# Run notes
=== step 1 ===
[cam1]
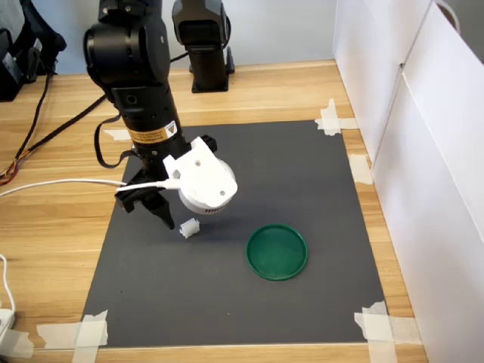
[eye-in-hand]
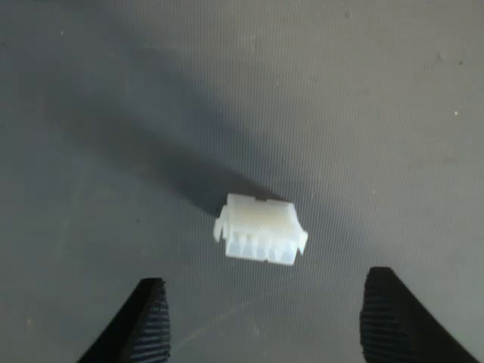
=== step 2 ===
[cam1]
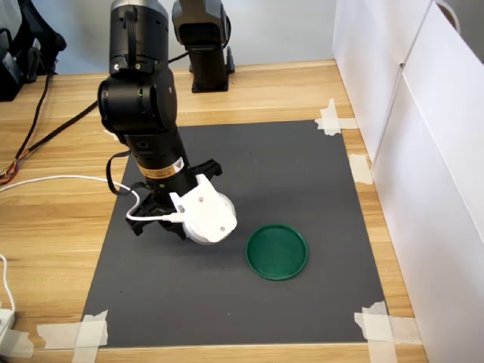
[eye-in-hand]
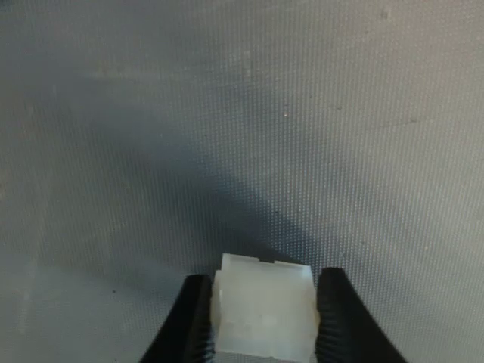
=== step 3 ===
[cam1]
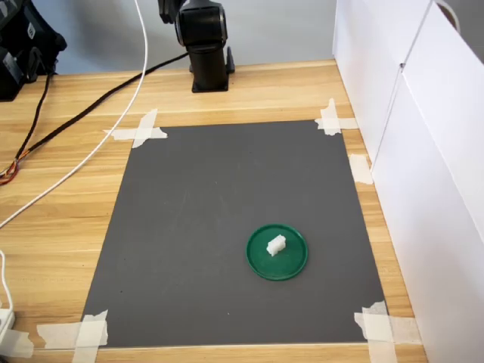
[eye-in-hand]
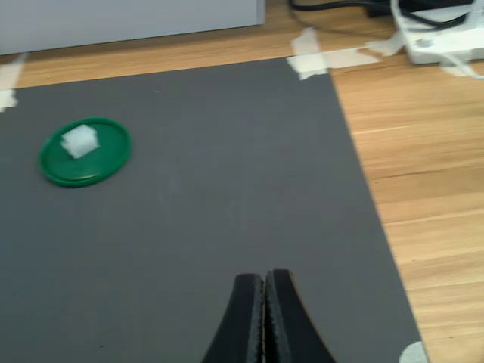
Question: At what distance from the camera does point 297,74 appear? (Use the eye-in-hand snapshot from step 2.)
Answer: 10.5 cm

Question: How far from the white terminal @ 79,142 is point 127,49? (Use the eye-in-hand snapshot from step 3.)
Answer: 17.7 cm

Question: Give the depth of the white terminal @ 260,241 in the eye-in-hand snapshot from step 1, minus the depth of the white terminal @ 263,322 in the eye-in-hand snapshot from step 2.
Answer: 3.8 cm

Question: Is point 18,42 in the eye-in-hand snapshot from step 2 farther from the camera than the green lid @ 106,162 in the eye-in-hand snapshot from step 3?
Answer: no

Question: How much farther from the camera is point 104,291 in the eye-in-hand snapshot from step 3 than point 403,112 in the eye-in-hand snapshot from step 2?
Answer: 25.4 cm

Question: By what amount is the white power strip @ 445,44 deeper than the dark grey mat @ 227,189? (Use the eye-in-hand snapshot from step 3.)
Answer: 8.8 cm

